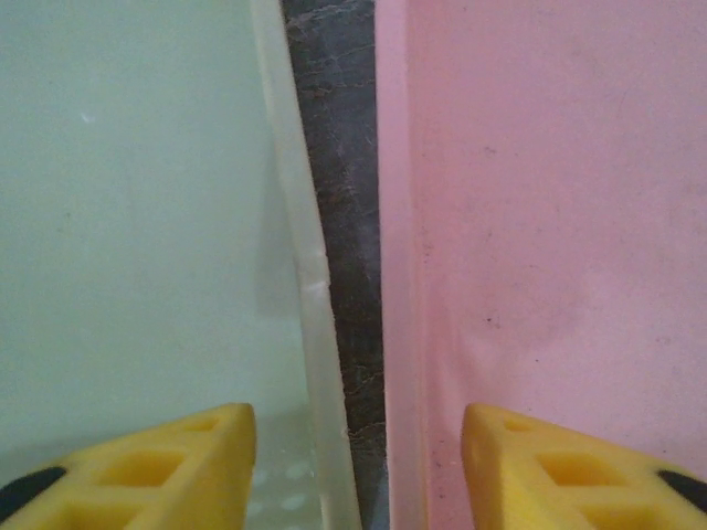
[request] At what distance from the camera does pixel x=272, y=87 appear?
1: 89 millimeters
2: 155 millimeters
[reply] 2
[request] please estimate depth for pixel x=642, y=97
1: 255 millimeters
2: 151 millimeters
[reply] 2
[request] How far does pixel x=592, y=289 lie from the point of view of this shot?
1: 227 millimeters
2: 147 millimeters
[reply] 2
[request] Report the depth value at pixel x=99, y=32.
1: 321 millimeters
2: 45 millimeters
3: 87 millimeters
4: 167 millimeters
[reply] 4
[request] What's the straight distance from pixel x=592, y=289 over to pixel x=655, y=31?
1: 198 millimeters
2: 96 millimeters
3: 67 millimeters
4: 137 millimeters
[reply] 2
[request] What's the range from the camera to pixel x=655, y=31?
1: 76 millimeters
2: 19 millimeters
3: 153 millimeters
4: 38 millimeters
[reply] 3
[request] If I'm looking through this camera, how far away is pixel x=310, y=92?
1: 78 millimeters
2: 39 millimeters
3: 154 millimeters
[reply] 3
